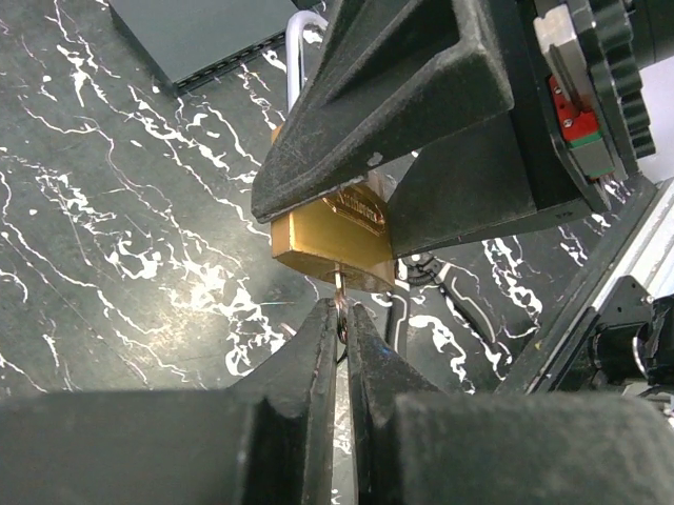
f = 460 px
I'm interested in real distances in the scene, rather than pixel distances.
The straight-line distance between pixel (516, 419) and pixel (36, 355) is 411 millimeters.
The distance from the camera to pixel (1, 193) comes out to 377 millimeters.
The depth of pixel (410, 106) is 93 millimeters.
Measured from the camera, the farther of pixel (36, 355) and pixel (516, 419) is pixel (36, 355).
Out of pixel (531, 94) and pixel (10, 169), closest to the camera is pixel (531, 94).
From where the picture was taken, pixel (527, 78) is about 155 millimeters away.
